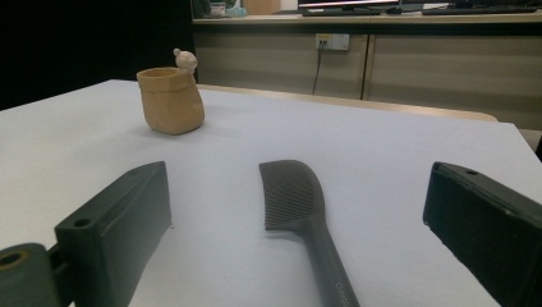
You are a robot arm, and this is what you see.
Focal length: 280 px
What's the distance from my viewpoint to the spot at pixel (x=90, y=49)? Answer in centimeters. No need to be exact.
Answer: In this image, the depth of the spot at pixel (x=90, y=49) is roughly 103 centimeters.
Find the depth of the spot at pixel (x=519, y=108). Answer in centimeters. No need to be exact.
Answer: The spot at pixel (x=519, y=108) sits 125 centimeters from the camera.
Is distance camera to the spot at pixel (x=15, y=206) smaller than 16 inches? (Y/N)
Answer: Y
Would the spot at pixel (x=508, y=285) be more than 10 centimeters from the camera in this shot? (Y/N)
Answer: N
